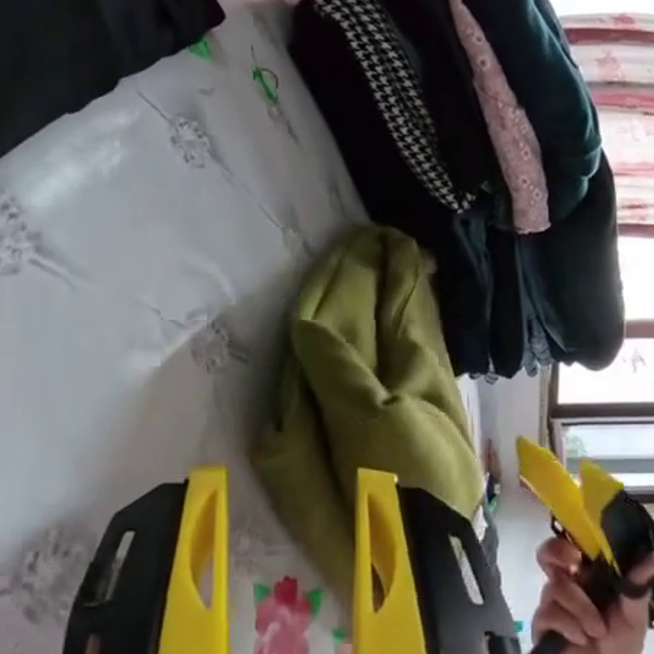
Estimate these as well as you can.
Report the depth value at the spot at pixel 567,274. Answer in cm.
67.8 cm.
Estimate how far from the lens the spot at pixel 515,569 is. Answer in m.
2.403 m.
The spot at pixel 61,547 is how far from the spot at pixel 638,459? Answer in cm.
378.3 cm.
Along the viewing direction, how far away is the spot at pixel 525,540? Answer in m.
2.563 m.
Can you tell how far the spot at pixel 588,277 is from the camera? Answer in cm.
65.9 cm.
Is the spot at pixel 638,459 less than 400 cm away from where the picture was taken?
Yes.
